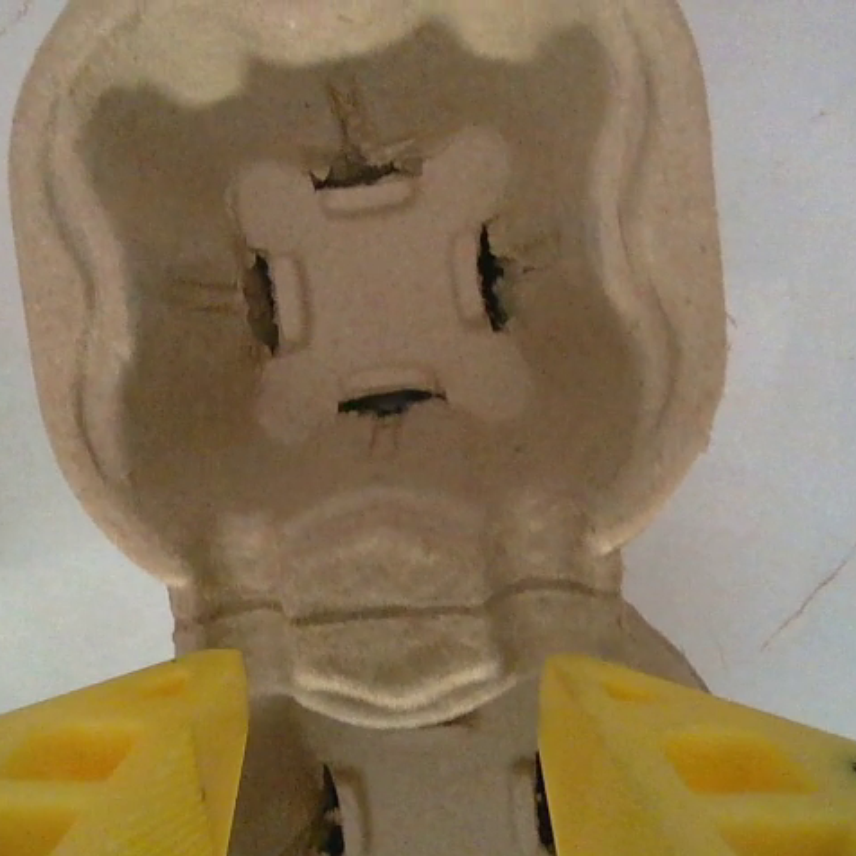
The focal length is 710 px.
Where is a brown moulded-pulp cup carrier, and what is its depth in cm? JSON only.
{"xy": [367, 306], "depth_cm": 14.4}
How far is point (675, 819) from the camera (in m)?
0.056
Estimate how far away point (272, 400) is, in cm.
14.7
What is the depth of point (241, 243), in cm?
14.4
